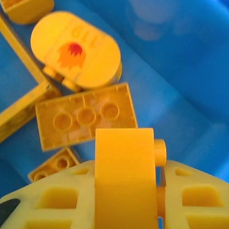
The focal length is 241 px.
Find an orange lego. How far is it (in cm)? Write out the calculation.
Pixel: (123, 170)
Edges: (95, 179), (156, 179)
Apparent size = 156 - 95 = 61 px
Physical size ≈ 1.8 cm
Distance from the camera = focal length · physical size / apparent size = 241 · 1.8 / 61 = 7.1 cm
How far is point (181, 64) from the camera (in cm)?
13.9
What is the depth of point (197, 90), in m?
0.151
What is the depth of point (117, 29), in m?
0.183
